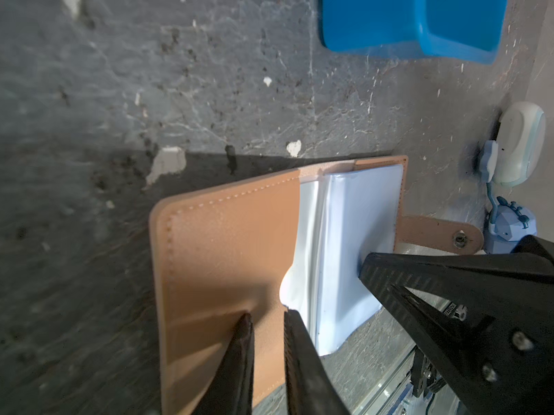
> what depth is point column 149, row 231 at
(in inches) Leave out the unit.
2.7
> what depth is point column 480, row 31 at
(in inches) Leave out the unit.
4.4
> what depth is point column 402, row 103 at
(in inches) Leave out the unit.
5.8
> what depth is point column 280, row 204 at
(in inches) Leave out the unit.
3.5
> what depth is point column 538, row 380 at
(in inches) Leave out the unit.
3.8
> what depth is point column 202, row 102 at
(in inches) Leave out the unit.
2.7
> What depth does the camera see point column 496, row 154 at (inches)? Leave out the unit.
11.5
